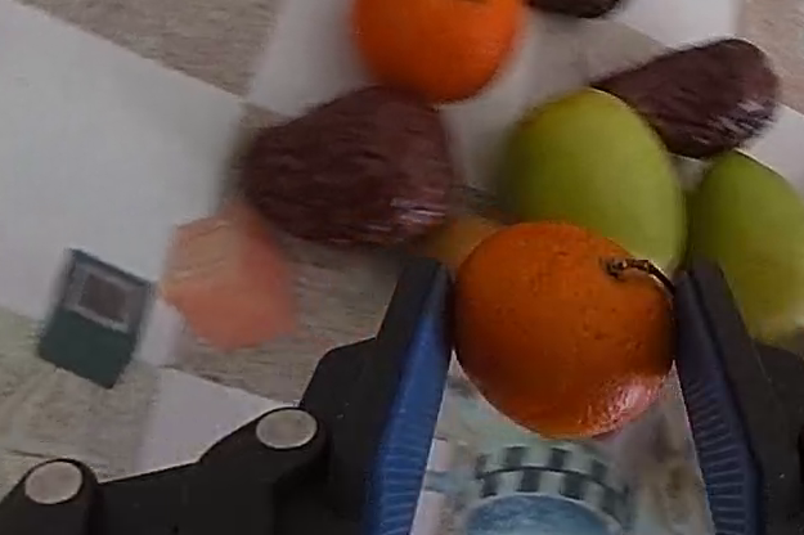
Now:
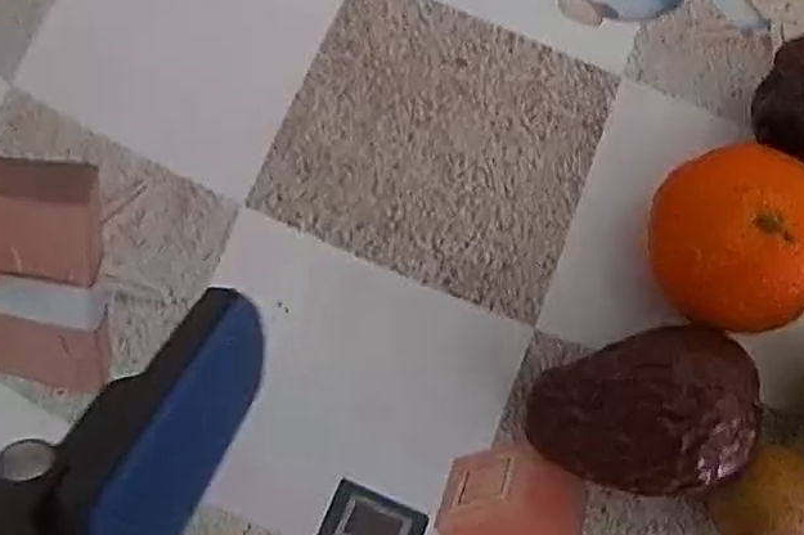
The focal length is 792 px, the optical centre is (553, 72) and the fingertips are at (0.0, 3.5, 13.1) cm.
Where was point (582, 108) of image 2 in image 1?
out of view
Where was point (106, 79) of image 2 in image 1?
out of view
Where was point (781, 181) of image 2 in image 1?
out of view
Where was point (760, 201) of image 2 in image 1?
out of view
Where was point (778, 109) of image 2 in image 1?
out of view
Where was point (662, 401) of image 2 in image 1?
[363, 142]
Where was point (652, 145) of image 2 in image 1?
out of view
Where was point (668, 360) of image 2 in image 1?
[368, 109]
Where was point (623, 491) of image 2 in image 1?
[332, 251]
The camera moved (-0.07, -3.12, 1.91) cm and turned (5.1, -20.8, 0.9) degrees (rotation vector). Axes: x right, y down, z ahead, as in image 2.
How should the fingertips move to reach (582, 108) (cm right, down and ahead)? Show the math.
Same point in image 1: out of view, so can't triangulate
Depth by eye ≈ 17.9 cm
Right of the camera = (x − centre x) × depth ÷ focal length = (582 − 553) × 17.9 ÷ 792 = 0.7 cm
Down from the camera = (y − centre y) × depth ÷ focal length = (108 − 72) × 17.9 ÷ 792 = 0.8 cm
From the fingertips = (right, down, depth) − fingertips = (0.7, 0.8, 17.9) − (0.0, 3.5, 13.1) = (0.7, -2.7, 4.8) cm
Between the fingers? no
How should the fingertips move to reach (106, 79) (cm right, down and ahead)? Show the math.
Same point in image 1: out of view, so can't triangulate
Depth by eye ≈ 15.8 cm
Right of the camera ≈ -10.1 cm
Down from the camera ≈ 0.1 cm
From the fingertips = (right, down, depth) − fingertips = (-10.1, 0.1, 15.8) − (0.0, 3.5, 13.1) = (-10.1, -3.4, 2.7) cm
Between the fingers? no
